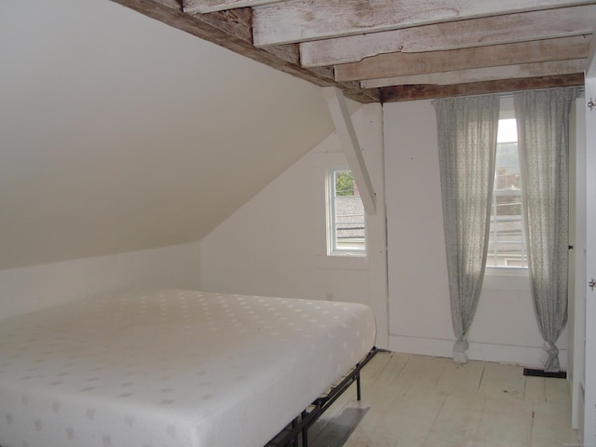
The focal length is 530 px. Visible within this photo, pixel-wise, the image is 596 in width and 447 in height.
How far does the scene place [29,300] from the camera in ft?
12.6

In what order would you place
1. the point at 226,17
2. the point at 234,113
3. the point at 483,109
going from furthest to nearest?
1. the point at 483,109
2. the point at 234,113
3. the point at 226,17

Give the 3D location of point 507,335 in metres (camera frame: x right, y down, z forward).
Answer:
(1.75, 0.94, 4.47)

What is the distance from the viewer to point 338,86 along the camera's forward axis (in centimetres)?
386

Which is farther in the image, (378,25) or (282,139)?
(282,139)

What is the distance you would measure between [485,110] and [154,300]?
305 centimetres

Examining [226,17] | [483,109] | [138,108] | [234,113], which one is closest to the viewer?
[226,17]

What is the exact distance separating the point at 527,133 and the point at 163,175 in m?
2.81

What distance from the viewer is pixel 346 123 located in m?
4.01

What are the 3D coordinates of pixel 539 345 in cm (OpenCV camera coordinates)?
(198, 99, 436)

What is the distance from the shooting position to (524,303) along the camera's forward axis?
4.39 metres

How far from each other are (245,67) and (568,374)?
312cm

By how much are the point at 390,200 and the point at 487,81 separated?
128 centimetres

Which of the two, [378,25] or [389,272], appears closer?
[378,25]

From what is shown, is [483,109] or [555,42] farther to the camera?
[483,109]

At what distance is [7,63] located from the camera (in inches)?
82.5

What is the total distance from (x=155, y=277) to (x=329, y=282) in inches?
66.8

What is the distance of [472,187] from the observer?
14.4 feet

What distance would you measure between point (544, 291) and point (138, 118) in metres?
3.28

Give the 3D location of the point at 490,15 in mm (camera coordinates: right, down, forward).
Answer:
(837, -906, 2318)

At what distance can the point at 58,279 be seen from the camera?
4.07 meters

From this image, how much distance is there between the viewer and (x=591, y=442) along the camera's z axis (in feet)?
9.12

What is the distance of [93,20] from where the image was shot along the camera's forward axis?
215cm
